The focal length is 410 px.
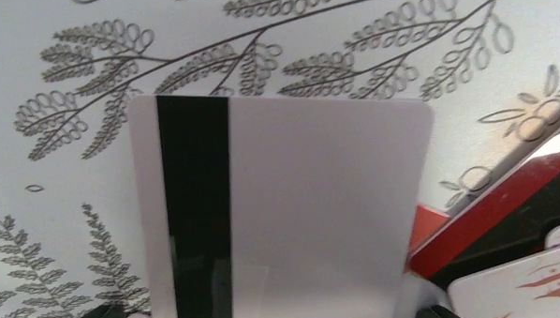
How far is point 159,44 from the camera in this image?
66 mm

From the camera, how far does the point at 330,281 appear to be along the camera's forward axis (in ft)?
0.28

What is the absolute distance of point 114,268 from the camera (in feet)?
0.28

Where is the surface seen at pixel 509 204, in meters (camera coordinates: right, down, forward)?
(0.045, 0.009, 0.079)

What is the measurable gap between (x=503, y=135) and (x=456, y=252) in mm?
26

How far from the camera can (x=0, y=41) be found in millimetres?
65

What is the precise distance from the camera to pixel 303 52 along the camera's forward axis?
67 mm

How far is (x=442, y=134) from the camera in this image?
0.07 metres

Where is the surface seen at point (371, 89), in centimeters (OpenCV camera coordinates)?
(1.6, -1.2, 7.0)

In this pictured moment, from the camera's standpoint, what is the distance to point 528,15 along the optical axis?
0.216 feet

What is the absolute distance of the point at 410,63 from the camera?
0.07m

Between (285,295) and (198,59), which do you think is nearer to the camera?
(198,59)

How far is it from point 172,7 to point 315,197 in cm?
4.1

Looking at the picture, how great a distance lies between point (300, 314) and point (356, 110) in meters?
0.05

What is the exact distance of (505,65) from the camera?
2.73 inches

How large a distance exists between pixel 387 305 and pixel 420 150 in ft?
0.12

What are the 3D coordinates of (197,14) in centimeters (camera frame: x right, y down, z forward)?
(-1.3, -2.3, 6.4)
